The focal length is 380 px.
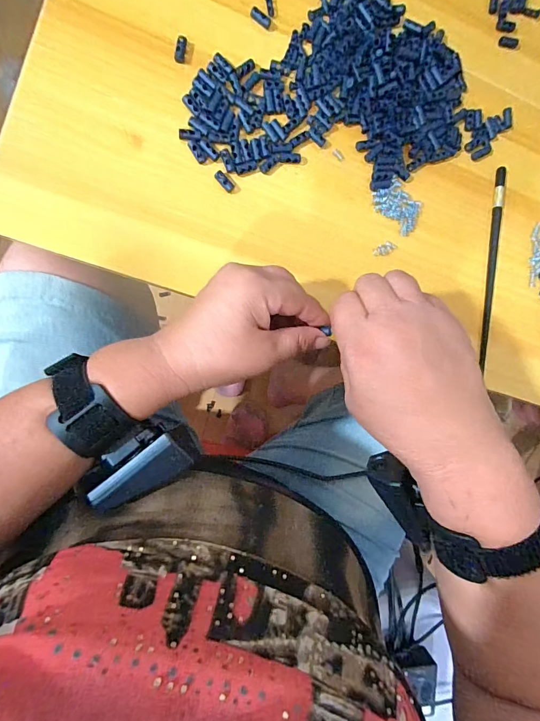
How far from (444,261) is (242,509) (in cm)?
29.1

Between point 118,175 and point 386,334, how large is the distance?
10.00 inches

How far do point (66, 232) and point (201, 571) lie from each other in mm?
268

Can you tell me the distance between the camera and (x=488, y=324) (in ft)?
1.197

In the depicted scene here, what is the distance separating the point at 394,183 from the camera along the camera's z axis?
344mm

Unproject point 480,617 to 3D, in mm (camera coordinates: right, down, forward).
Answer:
(122, 149, 217)

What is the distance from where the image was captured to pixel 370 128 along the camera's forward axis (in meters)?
0.336

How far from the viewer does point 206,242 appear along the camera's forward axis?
1.044 feet

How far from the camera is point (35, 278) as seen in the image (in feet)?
1.053

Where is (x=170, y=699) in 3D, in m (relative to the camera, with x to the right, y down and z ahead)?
(-0.038, 0.129, 0.145)

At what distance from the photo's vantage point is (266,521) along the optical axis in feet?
0.841

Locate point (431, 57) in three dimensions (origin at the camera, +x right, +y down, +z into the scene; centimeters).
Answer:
(14.6, -27.4, 33.8)

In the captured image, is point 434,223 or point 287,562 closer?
point 287,562

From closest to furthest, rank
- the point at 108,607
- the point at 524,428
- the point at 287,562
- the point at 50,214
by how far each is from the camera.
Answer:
the point at 108,607
the point at 287,562
the point at 50,214
the point at 524,428

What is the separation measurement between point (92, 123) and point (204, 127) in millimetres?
88

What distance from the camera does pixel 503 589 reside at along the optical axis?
20.6cm

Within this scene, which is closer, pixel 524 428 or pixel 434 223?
pixel 434 223

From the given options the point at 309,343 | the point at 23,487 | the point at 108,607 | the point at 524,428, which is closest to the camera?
the point at 108,607

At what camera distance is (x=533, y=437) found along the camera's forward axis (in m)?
0.919

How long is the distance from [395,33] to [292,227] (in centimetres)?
19.6

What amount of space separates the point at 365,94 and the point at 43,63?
26.2 cm

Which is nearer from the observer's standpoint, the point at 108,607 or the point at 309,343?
the point at 108,607

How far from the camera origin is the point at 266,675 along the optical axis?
0.530 feet
